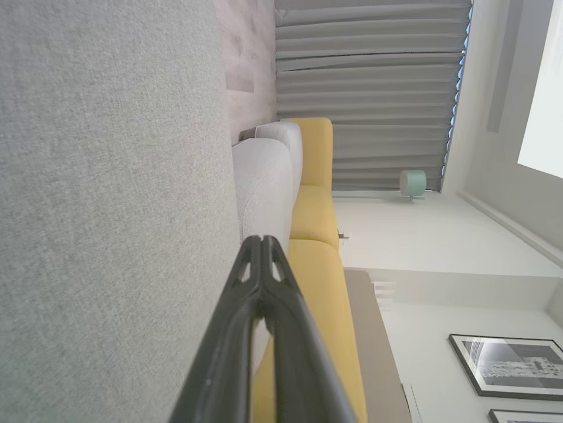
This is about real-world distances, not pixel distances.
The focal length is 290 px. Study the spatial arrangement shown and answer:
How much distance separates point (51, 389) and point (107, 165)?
0.11 meters

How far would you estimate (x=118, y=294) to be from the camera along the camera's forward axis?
0.15 metres

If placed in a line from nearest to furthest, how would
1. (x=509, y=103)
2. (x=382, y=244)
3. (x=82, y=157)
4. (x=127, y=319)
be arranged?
(x=82, y=157)
(x=127, y=319)
(x=382, y=244)
(x=509, y=103)

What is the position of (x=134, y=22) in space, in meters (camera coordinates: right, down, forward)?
(-0.092, -0.119, 0.173)

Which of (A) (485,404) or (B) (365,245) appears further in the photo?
(B) (365,245)

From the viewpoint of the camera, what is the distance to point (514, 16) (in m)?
2.85

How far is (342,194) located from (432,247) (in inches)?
62.53

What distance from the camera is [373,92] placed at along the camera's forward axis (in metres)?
3.48

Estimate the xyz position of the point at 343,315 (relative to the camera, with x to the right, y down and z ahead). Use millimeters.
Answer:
(258, 436, 1196)

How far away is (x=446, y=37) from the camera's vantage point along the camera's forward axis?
3229 millimetres

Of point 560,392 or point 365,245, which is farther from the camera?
point 365,245

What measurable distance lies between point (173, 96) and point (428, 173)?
408.7 cm

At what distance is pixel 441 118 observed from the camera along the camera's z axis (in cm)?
353.4

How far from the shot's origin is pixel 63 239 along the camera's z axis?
120 millimetres

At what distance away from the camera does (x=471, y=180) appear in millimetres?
3600

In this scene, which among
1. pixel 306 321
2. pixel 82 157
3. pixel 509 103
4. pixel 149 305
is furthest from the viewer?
pixel 509 103

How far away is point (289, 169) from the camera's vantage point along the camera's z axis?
1.44 m

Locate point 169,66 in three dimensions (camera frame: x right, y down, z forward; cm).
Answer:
(-8.6, -11.3, 21.7)

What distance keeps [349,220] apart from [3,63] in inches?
116.50

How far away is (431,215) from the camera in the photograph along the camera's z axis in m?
3.05

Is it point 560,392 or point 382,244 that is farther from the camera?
point 382,244

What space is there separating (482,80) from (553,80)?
1.03 meters

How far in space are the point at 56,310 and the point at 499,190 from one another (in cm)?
376.0
